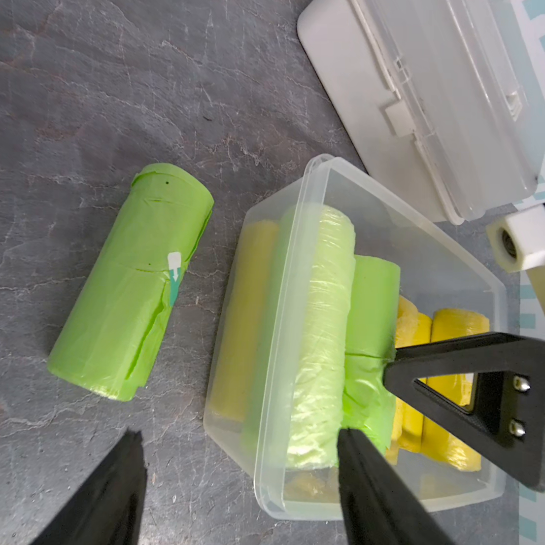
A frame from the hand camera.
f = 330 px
Q: If the gripper's shell got scuffed by the green roll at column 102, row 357, which side, right or left in the camera's view, would the scuff most likely be on?
A: Left
Q: If grasping right here misses the green roll, should the retry be further to the left or right in the camera view?
A: Left
Q: Of the two upright gridlines in a rule-of-thirds overlay, which one, left or right, is closer to the storage box at column 415, row 47?
A: Right
